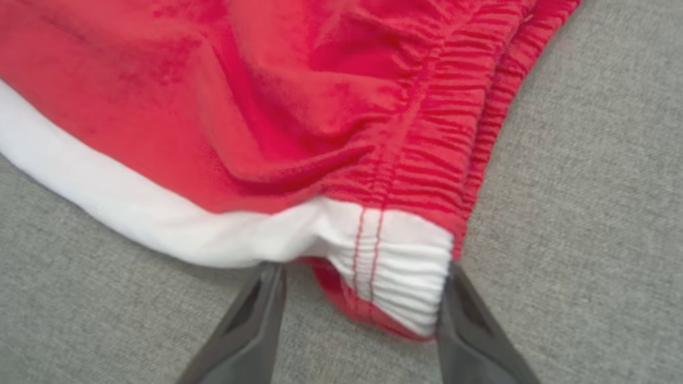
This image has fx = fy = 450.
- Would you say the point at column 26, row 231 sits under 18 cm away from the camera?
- Yep.
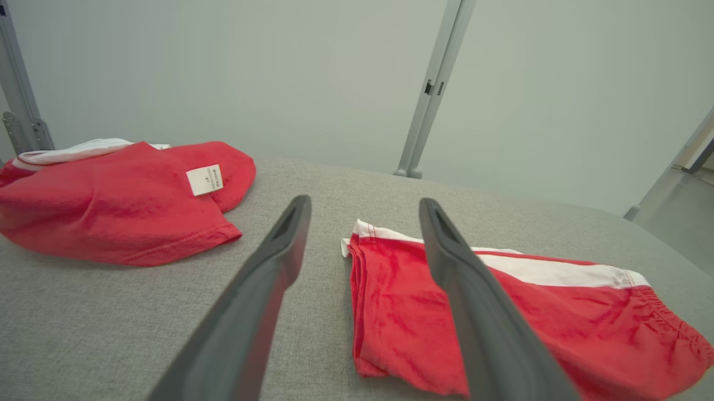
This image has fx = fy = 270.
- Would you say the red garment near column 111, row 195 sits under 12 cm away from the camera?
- Nope.
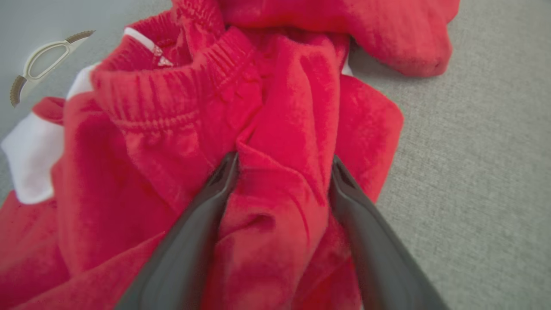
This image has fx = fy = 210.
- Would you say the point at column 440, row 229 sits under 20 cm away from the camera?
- Yep.
